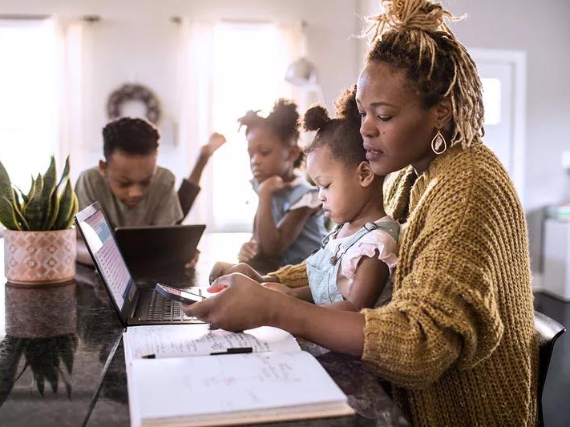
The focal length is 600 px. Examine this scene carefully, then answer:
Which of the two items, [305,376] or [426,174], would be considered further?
[426,174]

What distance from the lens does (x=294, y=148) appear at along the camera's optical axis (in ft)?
8.30

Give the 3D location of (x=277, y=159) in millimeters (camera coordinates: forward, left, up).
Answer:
(2490, 30, 225)

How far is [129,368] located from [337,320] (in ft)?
1.07

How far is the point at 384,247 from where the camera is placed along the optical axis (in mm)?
1148

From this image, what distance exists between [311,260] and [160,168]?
1661mm

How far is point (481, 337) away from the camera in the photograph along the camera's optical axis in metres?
0.96

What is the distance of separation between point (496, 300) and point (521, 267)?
4.2 inches

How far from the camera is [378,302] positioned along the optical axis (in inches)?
47.4

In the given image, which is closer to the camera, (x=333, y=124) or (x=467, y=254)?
(x=467, y=254)

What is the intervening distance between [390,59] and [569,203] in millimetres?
5328

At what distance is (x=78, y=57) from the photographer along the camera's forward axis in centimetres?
578

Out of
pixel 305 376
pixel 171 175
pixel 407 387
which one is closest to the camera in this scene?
pixel 305 376

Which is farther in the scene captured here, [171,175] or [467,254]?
[171,175]

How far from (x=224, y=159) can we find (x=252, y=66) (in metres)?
0.97

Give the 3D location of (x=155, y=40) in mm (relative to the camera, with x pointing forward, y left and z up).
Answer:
(5937, 1269, 1702)

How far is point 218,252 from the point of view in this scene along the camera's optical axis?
233 cm

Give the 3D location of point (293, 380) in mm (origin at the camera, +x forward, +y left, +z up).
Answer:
(811, -11, -225)

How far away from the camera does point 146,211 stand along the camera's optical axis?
8.82ft

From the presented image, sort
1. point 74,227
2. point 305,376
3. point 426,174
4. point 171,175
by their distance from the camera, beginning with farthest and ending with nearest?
1. point 171,175
2. point 74,227
3. point 426,174
4. point 305,376

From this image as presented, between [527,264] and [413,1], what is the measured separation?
0.53m

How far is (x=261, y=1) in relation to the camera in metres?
6.00

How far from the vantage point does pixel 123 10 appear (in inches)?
231
